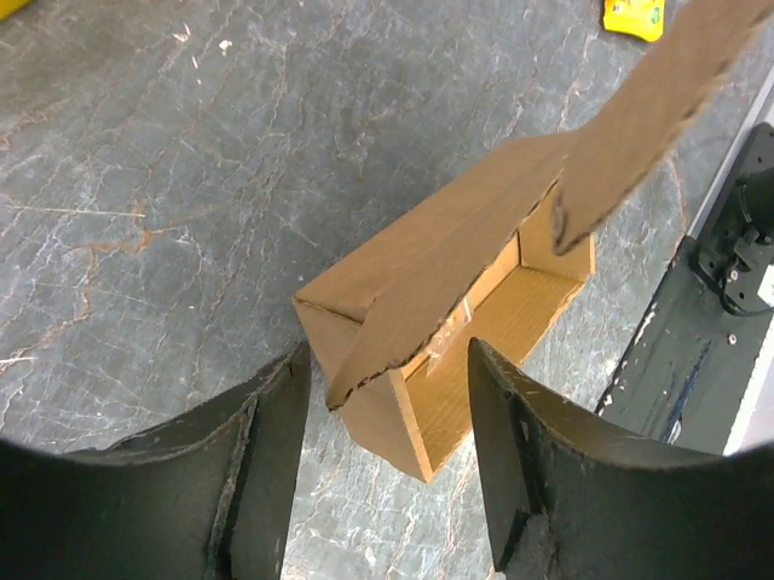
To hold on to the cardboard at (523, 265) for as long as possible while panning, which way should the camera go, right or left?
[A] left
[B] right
[B] right
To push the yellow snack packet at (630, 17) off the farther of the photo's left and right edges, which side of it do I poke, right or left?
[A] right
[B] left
[A] right
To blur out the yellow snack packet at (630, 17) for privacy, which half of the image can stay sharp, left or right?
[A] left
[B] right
[A] left
